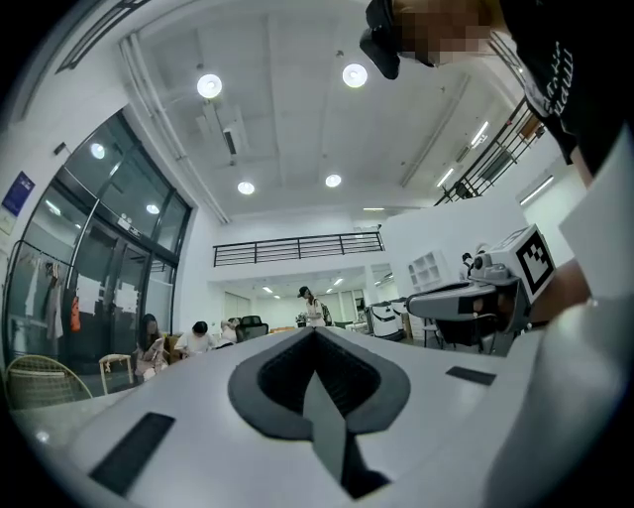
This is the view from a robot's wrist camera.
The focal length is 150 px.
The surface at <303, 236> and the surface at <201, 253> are 3.38 meters apart.
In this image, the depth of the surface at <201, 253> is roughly 4.01 meters.
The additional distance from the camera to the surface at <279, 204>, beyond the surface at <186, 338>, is 4.03 meters.
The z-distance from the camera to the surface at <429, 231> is 3.00 meters.
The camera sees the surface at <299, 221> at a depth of 5.46 meters.
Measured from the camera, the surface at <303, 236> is 5.15 meters away.
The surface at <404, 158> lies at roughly 4.75 meters from the camera.
